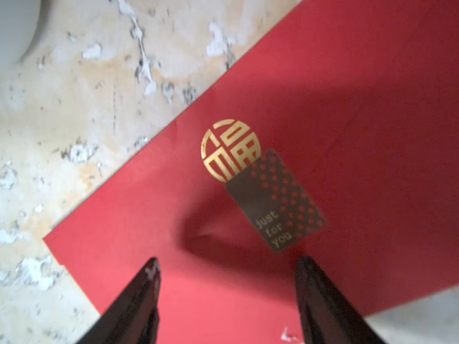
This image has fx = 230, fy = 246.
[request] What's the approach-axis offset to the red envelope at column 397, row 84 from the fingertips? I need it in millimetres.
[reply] 17 millimetres.
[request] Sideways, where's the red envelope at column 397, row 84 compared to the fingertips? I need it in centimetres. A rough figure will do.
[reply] Right 6 centimetres.
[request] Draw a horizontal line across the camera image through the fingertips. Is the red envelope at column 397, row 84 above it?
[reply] Yes.
